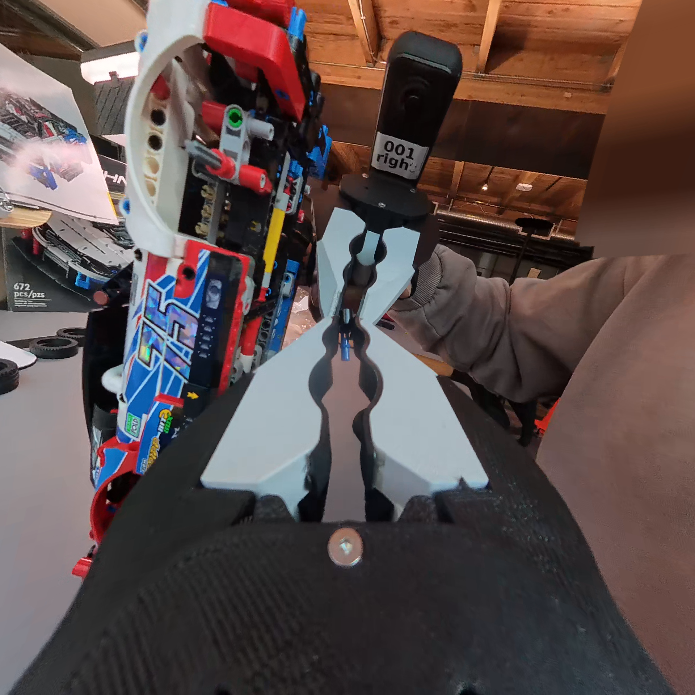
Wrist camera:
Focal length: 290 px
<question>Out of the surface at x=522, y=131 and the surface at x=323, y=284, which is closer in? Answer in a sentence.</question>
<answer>The surface at x=323, y=284 is closer.</answer>
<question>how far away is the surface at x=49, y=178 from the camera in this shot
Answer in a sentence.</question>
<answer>It's 371mm away.</answer>
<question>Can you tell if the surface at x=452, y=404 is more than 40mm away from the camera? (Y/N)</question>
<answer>Y</answer>
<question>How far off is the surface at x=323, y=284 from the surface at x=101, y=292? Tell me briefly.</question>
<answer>Estimated: 105mm.</answer>
